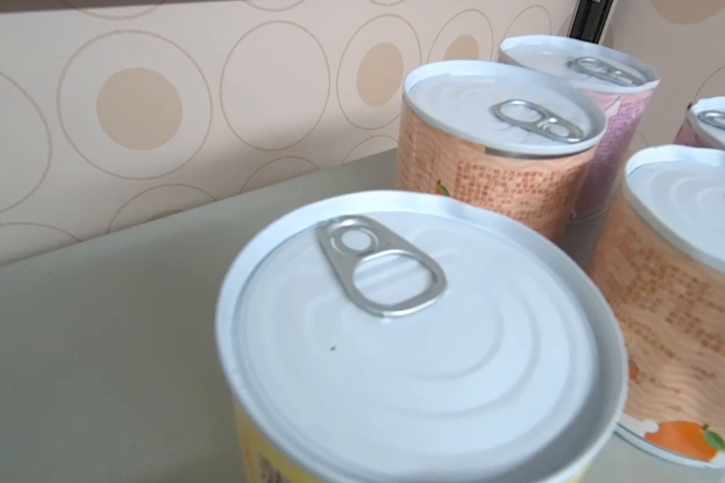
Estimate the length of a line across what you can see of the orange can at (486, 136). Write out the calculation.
Physical size ≈ 6.6 cm
Endpoints: (403, 108), (587, 170)
Size in pixels = √((587 − 403)² + (170 − 108)²) = 194 px
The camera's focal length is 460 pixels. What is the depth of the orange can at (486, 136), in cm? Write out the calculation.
Depth = focal length × physical size ÷ size in pixels = 460 × 6.6 ÷ 194 = 15.6 cm
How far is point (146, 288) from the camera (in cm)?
16.7
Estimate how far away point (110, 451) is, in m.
0.12
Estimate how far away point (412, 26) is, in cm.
45.3
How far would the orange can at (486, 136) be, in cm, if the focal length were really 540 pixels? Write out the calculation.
Depth = focal length × physical size ÷ size in pixels = 540 × 6.6 ÷ 194 = 18.4 cm
